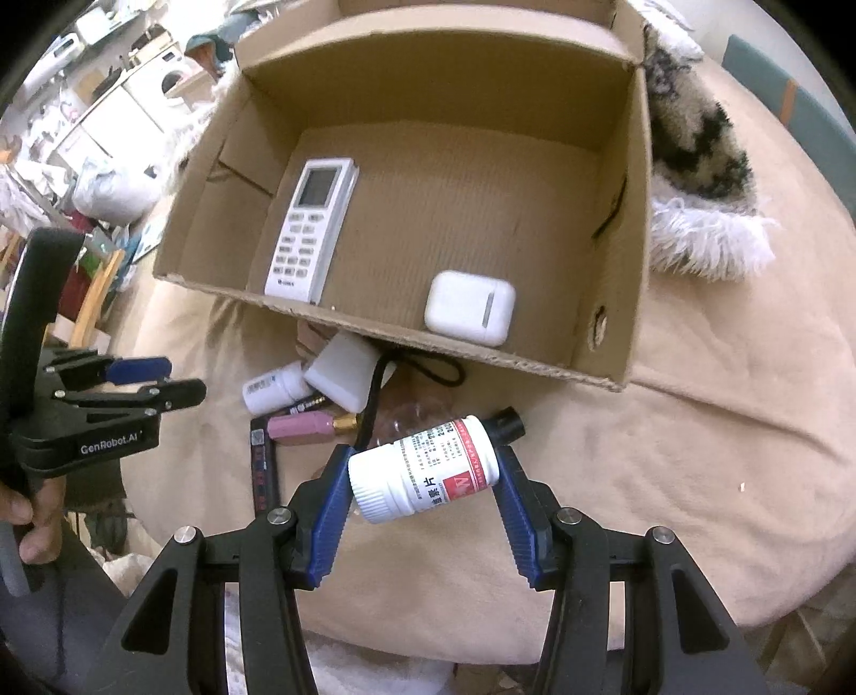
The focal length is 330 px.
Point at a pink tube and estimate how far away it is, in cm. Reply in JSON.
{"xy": [300, 427], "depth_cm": 20.6}
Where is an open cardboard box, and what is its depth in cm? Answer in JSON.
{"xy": [636, 225], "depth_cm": 12.2}
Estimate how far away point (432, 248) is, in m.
0.233
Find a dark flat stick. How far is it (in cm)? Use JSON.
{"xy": [262, 465], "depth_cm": 19.8}
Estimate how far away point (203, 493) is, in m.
0.214
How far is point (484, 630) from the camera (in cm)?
16.3
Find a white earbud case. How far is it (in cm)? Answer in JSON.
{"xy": [469, 306], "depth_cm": 21.1}
